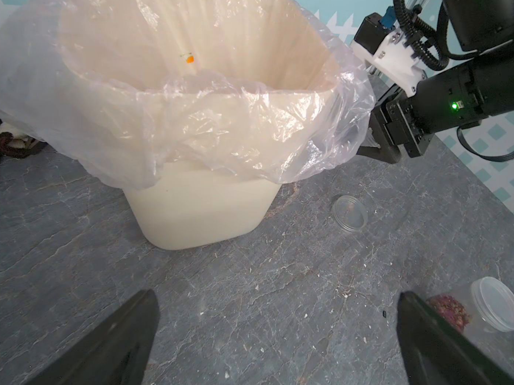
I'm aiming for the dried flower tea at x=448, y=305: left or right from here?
Going by the photo, right.
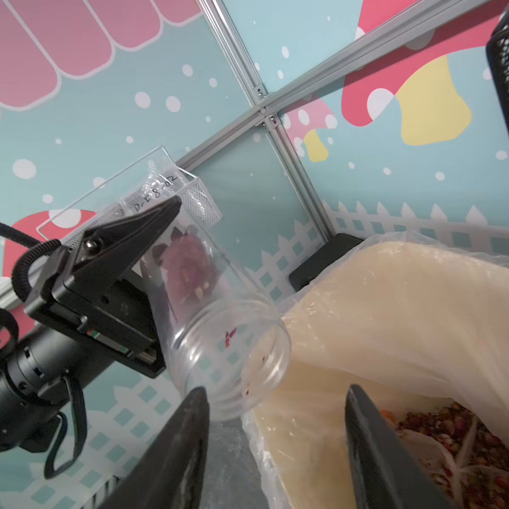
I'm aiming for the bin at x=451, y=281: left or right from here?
Going by the photo, right.
